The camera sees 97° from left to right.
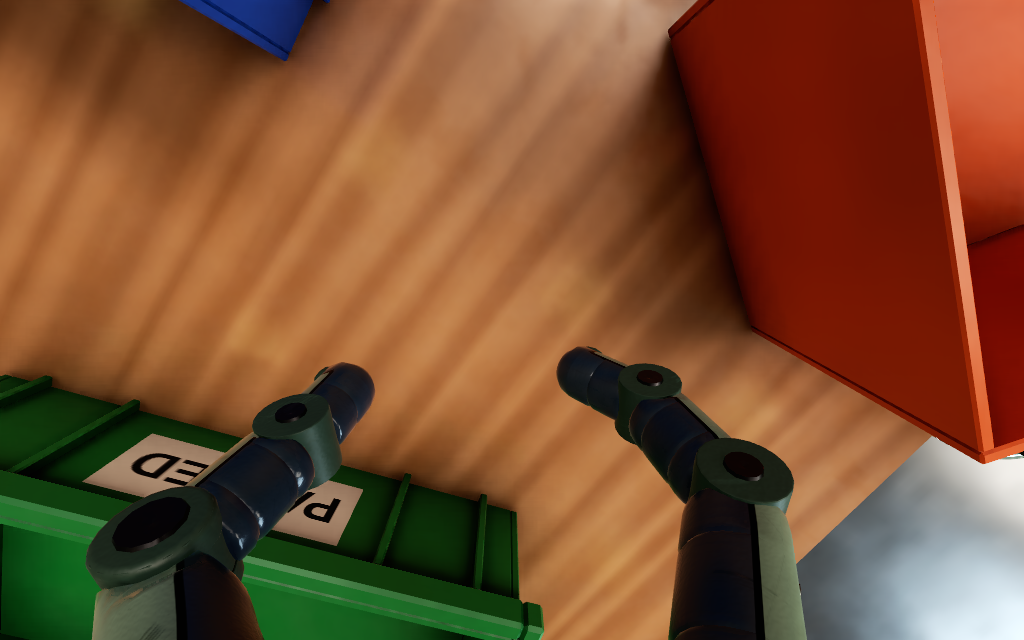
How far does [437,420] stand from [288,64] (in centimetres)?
18.4

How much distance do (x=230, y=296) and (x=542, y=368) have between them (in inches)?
6.42

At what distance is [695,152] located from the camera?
0.697ft

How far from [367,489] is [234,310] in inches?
4.56

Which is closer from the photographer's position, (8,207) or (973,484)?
(8,207)

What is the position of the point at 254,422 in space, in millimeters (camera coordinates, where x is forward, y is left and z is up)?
(71, 40, -16)

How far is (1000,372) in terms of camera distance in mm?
143

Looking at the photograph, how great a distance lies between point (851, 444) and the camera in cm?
25.6

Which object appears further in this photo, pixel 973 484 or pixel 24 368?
pixel 973 484

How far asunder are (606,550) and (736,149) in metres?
0.230

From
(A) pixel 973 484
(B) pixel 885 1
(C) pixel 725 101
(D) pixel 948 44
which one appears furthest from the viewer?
(A) pixel 973 484

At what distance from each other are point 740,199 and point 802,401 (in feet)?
0.415

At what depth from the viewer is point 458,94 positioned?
0.205m

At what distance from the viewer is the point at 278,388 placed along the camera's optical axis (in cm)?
24.3

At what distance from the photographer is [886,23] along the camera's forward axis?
0.100 metres

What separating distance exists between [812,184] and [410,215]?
0.163 m

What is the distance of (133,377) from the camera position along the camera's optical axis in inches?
9.48

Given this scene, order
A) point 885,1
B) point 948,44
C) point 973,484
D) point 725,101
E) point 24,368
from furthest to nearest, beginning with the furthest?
point 973,484, point 24,368, point 948,44, point 725,101, point 885,1

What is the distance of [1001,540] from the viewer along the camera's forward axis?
139.5 cm

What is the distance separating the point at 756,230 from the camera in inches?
7.51

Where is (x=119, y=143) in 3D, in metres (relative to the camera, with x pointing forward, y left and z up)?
(0.209, 0.181, 0.081)

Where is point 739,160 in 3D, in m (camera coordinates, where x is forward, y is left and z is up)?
(0.182, -0.091, 0.064)

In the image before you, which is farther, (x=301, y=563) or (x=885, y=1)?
(x=301, y=563)
